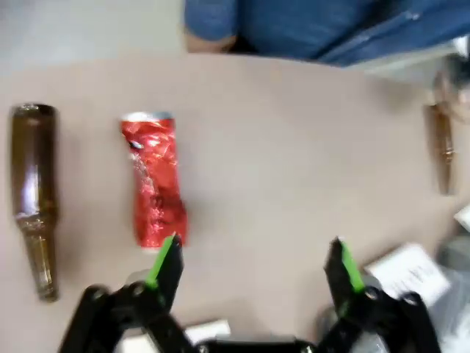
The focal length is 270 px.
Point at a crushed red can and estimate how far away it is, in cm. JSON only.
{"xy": [160, 216], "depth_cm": 23.4}
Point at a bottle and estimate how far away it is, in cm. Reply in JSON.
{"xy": [33, 120], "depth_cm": 19.2}
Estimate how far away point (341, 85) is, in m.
0.37
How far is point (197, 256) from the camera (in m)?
0.30
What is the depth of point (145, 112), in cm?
27.5
